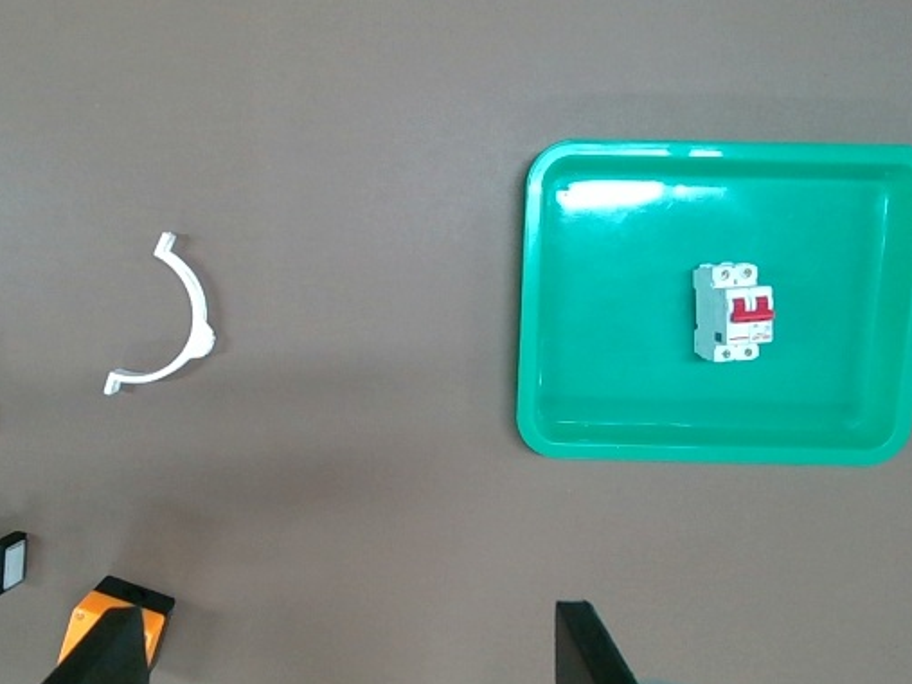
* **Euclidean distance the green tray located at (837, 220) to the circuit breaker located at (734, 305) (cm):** 14.4
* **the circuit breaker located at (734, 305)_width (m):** 0.059
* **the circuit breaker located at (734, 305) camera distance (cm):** 53.2
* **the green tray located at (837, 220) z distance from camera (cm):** 58.2
